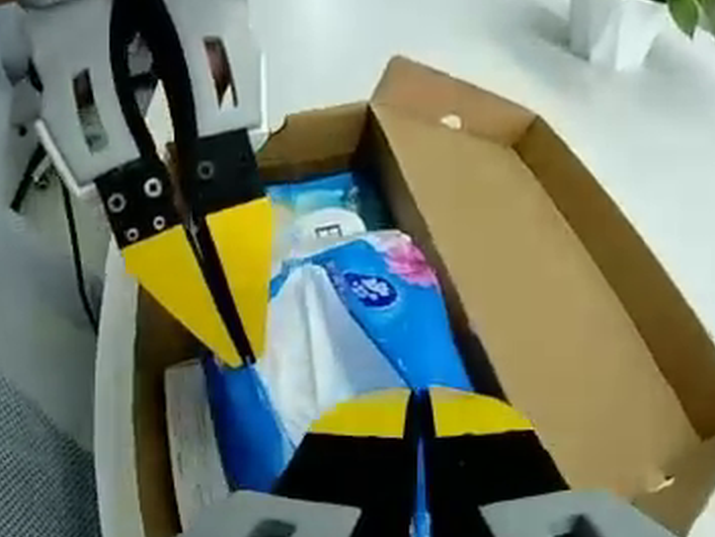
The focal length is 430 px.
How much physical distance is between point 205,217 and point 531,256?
0.194m

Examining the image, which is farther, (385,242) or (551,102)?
(551,102)

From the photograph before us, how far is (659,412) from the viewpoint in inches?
7.55

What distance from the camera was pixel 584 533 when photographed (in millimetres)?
50

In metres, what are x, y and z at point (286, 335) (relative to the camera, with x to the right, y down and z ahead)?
(-0.026, 0.024, 0.151)

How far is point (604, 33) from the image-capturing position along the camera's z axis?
461mm

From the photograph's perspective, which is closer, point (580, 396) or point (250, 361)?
point (250, 361)

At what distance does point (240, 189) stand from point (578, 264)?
0.232 metres

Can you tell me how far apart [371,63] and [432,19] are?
0.664 ft

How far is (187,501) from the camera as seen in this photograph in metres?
0.160

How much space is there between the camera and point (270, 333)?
15.1cm

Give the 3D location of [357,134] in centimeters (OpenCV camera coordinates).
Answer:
(-0.1, -9.7, 30.3)

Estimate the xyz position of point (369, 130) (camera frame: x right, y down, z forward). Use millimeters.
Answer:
(8, -98, 294)

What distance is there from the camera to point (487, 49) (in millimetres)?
534

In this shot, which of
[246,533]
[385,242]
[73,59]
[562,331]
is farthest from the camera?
[562,331]

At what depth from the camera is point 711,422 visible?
183mm

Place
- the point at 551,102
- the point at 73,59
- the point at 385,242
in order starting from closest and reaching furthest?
1. the point at 73,59
2. the point at 385,242
3. the point at 551,102

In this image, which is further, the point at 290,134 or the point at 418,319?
the point at 290,134

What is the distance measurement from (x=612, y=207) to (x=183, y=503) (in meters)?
0.319

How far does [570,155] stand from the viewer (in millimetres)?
301

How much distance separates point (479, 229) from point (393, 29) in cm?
49.3

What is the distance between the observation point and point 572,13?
500 millimetres

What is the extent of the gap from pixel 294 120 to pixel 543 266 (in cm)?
19.3
